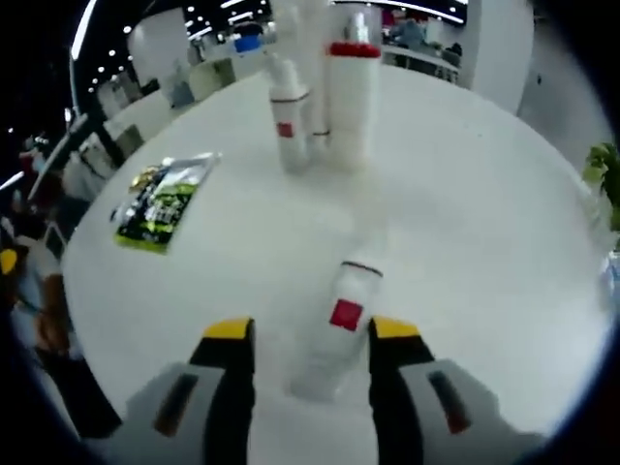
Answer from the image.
1. Along the viewing direction, how far away is the spot at x=364, y=399? I need it in mm.
92
2. Does the spot at x=356, y=255 or the spot at x=418, y=71 sit farther from the camera?
spot at x=418, y=71
3. If I drew a straight line from the spot at x=442, y=192 to the spot at x=292, y=73, how long would it be? I need it in mm.
189
4. what depth is the spot at x=442, y=192 at
I need it in mm.
187
5. Judging from the image, how far is the spot at x=416, y=239 from the spot at x=418, y=71? I need it in mm.
3141
6. What is the distance between the camera and the spot at x=239, y=251? I need it in mm.
162
7. Which is farther out, the spot at x=292, y=73 or the spot at x=416, y=239?
spot at x=416, y=239
